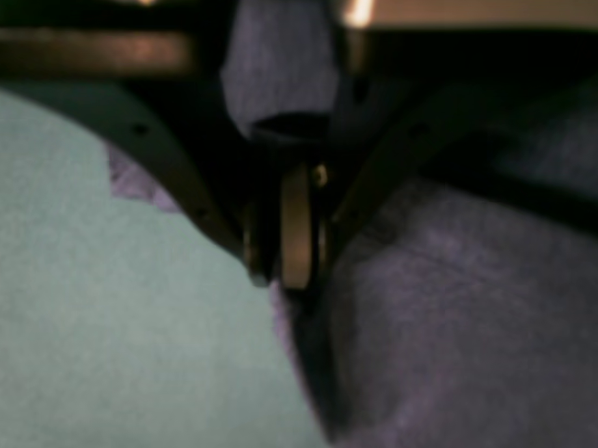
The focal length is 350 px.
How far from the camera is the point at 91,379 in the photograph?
0.173 m

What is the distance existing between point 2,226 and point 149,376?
0.099 meters

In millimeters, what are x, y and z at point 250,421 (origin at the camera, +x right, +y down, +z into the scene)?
(-25, 103, 179)

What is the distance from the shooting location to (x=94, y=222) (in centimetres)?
15.1

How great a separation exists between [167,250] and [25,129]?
7.7 centimetres

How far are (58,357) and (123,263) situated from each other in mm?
66

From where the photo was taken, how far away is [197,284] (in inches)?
6.25

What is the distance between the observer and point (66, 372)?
172 millimetres

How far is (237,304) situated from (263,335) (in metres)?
0.020

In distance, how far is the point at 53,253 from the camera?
0.155m

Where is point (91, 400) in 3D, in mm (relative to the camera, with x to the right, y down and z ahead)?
(-109, 93, 177)

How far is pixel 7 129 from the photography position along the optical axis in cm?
14.1

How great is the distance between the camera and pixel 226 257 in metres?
0.155

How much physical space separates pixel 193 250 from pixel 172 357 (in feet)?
0.195

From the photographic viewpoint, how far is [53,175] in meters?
0.146

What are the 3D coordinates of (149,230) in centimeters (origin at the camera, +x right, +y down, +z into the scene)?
(-6.7, 0.3, 15.2)

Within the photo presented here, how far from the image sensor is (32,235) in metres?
0.153

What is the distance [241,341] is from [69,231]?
9.4 centimetres
